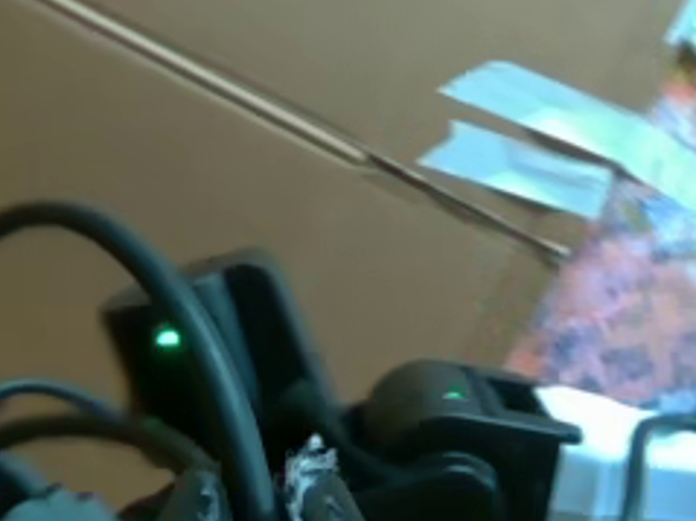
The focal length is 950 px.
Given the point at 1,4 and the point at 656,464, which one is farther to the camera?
the point at 1,4

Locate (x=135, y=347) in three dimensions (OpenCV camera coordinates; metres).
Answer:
(-0.076, 0.031, 0.336)

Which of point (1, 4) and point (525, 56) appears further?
point (525, 56)

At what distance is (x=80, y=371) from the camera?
0.884 metres

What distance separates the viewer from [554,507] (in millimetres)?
339

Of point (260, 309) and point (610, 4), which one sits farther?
point (610, 4)

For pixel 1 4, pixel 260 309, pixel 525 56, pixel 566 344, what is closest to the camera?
pixel 260 309

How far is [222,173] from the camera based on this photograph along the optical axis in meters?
0.864

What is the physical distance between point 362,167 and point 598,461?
1.866 ft

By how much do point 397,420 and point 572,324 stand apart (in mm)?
643

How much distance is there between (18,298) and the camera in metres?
0.860

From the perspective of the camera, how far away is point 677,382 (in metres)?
0.978

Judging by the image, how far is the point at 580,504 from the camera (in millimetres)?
340

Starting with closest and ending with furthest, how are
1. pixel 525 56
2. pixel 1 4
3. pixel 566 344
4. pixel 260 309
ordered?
pixel 260 309
pixel 1 4
pixel 525 56
pixel 566 344

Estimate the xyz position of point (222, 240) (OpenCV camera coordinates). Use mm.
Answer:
(-118, -20, 878)

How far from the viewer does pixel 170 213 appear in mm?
865

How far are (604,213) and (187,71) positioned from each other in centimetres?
42.0

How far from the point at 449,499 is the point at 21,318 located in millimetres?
638

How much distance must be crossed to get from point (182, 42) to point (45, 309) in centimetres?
27.7

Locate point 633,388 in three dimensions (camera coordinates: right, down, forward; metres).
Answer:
(0.281, 0.125, 0.975)

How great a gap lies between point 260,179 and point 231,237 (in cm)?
6.1

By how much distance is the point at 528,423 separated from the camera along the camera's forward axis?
0.337 m

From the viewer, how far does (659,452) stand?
13.69 inches
